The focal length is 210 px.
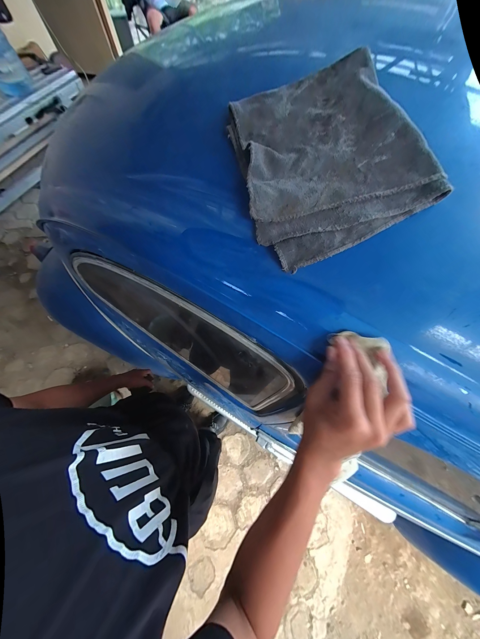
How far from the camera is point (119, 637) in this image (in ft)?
0.49

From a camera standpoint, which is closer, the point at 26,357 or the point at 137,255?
the point at 137,255

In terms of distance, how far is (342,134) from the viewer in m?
0.23

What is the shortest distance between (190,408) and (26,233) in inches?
82.05

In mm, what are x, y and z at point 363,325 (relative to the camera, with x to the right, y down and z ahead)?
(143, 6, 239)

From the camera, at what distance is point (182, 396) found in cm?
135.6

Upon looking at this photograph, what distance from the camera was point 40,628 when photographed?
0.13 meters

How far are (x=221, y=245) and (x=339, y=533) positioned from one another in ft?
5.66

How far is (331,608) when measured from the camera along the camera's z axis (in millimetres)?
1089

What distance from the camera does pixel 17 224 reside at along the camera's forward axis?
1800mm

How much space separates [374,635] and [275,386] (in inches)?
70.72

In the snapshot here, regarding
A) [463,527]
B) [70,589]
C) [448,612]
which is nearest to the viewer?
[70,589]

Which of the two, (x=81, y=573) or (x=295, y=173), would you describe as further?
(x=295, y=173)

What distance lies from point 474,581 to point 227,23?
2107 millimetres

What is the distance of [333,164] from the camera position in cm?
22.9

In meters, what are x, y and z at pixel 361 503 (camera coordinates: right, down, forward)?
(0.652, 0.990, 1.109)

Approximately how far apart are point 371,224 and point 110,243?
1.280 ft

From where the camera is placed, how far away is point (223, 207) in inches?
10.37

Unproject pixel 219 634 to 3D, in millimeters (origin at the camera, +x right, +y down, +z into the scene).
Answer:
(-21, 319, 208)

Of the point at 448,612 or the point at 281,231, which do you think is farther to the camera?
the point at 448,612

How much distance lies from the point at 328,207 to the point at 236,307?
0.508ft

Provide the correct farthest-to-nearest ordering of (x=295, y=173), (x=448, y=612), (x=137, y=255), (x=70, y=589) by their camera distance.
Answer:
(x=448, y=612), (x=137, y=255), (x=295, y=173), (x=70, y=589)

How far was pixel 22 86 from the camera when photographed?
1.55 m
